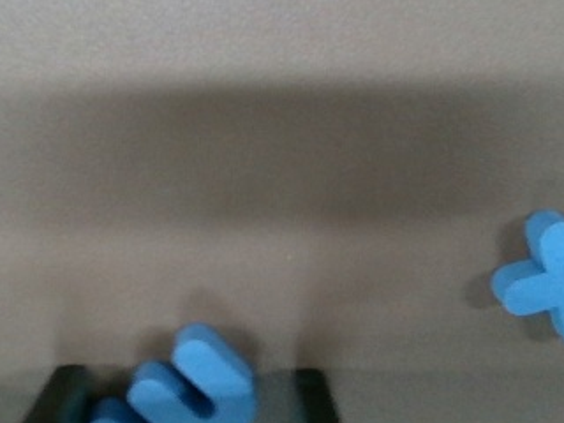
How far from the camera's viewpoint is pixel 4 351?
5.92 inches

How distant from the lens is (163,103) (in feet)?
0.445

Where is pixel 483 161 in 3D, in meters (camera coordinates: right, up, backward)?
(0.041, 0.011, -0.143)

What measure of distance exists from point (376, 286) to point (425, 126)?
0.036m

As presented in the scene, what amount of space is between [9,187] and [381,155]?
3.05 inches

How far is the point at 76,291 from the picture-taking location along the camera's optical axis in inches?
5.79

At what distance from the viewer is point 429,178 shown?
0.144 meters

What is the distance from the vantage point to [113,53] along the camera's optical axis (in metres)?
0.132

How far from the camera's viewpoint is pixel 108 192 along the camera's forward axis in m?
0.141

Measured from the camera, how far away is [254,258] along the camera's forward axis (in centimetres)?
14.7

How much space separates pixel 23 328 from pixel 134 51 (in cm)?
6.6

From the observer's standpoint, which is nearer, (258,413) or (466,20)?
(466,20)

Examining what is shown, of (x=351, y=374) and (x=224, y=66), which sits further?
(x=351, y=374)

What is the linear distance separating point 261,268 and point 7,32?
71mm

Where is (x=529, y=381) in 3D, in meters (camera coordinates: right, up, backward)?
(0.055, -0.037, -0.160)

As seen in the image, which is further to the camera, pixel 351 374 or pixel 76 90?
pixel 351 374

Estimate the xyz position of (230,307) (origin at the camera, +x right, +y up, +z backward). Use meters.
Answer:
(-0.012, -0.020, -0.150)

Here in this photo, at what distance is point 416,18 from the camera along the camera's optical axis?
134mm

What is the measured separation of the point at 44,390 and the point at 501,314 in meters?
0.100

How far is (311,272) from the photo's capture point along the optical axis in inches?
5.86
